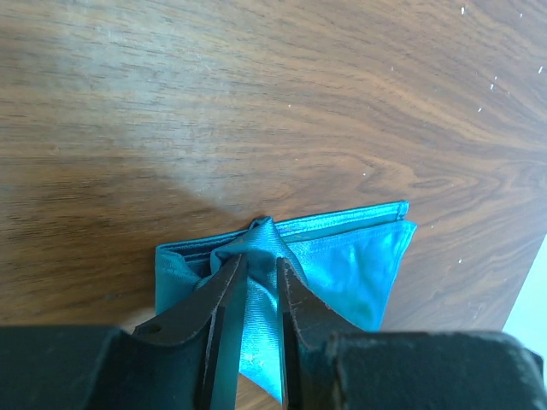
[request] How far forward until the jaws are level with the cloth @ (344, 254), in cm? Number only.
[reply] 3.3
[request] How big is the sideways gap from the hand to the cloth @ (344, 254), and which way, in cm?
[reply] 4.8 to the right
